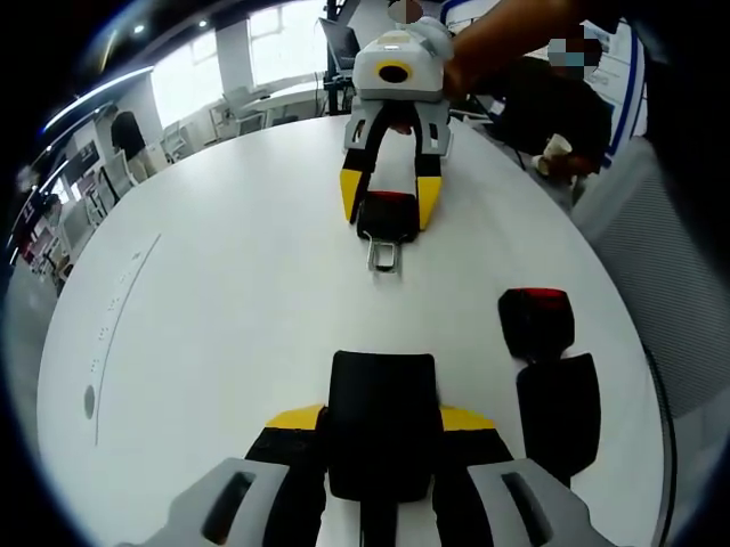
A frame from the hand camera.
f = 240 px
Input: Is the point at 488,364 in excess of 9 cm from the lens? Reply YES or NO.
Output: YES.
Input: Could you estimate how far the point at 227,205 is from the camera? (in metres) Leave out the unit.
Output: 0.254
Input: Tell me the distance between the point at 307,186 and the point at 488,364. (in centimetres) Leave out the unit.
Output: 26.4
